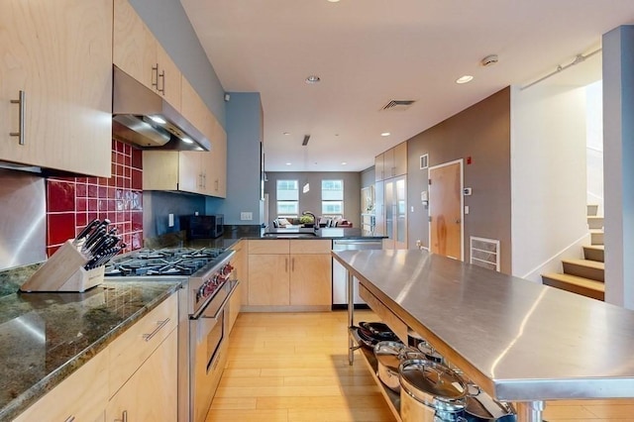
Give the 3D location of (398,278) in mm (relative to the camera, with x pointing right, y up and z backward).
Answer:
(389, -323, -1524)

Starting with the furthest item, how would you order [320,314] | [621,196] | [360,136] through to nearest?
[360,136] → [320,314] → [621,196]

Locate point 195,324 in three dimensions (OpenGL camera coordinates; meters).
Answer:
(-0.57, -0.53, -1.51)

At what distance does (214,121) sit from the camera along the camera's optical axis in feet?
10.6

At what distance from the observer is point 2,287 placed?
1.15 meters

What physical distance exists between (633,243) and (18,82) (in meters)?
3.81

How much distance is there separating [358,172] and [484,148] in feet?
26.9

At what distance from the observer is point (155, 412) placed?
1.17 metres

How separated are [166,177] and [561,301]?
2326 mm

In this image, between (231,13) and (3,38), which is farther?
(231,13)

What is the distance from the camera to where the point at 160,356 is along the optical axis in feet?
4.09

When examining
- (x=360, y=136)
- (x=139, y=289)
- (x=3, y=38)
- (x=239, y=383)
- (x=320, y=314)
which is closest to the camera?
(x=3, y=38)

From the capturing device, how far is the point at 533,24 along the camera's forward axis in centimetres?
259

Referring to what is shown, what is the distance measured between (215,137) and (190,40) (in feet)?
3.13

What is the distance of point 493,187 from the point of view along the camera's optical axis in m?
4.20

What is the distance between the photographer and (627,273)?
2.57 m

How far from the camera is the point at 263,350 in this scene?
2645 mm

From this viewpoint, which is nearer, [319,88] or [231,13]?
[231,13]

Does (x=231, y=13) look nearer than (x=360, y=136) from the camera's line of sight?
Yes

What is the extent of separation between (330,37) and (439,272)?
217 centimetres

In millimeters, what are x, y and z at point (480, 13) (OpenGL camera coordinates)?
(1247, 1503, -2436)

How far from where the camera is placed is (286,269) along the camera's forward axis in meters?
3.56

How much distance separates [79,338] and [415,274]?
1368mm
